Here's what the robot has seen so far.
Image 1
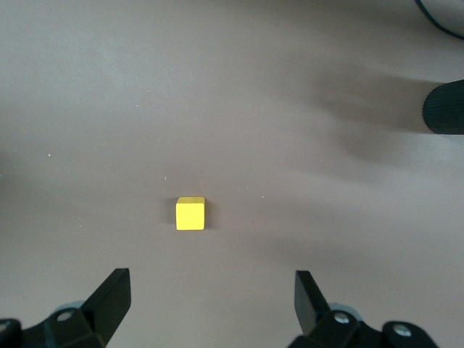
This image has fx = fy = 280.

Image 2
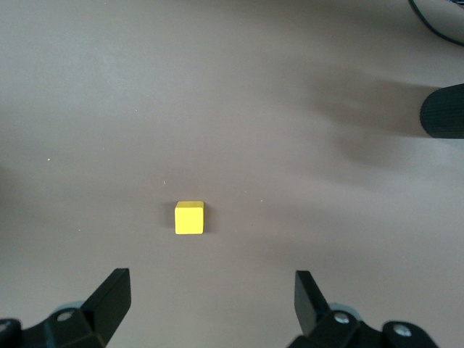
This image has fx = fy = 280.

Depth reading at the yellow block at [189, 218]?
Its depth is about 19.8 inches.

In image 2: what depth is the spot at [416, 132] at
Maybe 21.3 inches.

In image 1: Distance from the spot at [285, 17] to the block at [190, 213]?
It comes to 15.3 inches.

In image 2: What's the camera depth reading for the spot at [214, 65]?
Approximately 20.0 inches.

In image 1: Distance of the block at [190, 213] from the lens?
Around 19.7 inches.

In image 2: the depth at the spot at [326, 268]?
The camera is 22.9 inches from the spot at [326, 268].

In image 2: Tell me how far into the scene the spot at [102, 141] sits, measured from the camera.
Somewhere near 20.6 inches.

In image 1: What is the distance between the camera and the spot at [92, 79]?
About 19.8 inches.

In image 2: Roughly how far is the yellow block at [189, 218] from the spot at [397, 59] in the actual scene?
Estimated: 19.0 inches.

